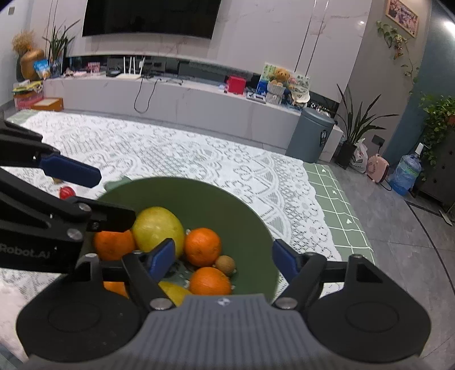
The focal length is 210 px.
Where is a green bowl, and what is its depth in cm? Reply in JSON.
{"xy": [199, 204], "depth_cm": 26.1}
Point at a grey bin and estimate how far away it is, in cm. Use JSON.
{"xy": [313, 129], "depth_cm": 128.4}
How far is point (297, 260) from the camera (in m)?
0.10
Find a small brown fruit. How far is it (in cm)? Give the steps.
Pixel: (225, 263)
Opposite edges: (217, 258), (234, 270)
Span in pixels = sqrt((234 - 217)^2 + (270 - 258)^2) = 21 px
True span ≈ 2.4 cm
Distance = focal length * true span / span in pixels = 210 * 2.4 / 21 = 24.0 cm
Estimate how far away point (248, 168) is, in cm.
47.0
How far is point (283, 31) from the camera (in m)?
1.28
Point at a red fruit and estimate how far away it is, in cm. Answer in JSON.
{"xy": [65, 190], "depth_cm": 26.1}
